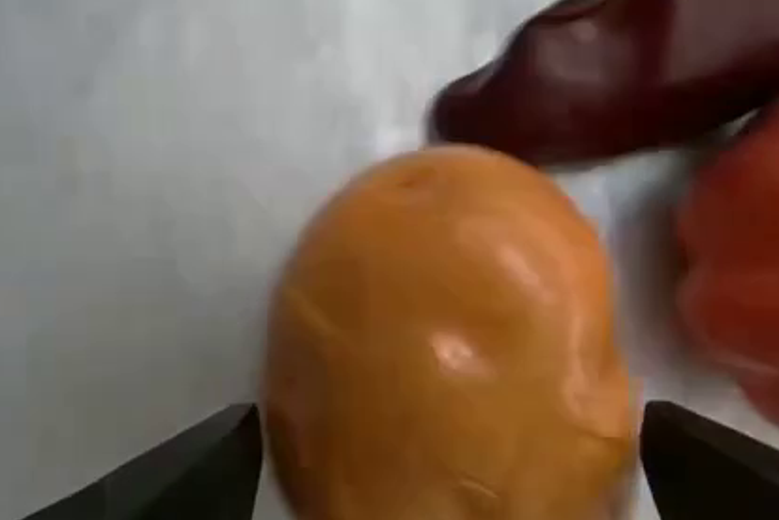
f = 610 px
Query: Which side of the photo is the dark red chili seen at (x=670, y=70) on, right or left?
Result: right
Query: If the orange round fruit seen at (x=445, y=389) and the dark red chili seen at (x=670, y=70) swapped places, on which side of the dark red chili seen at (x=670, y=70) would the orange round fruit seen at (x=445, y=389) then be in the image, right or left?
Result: right
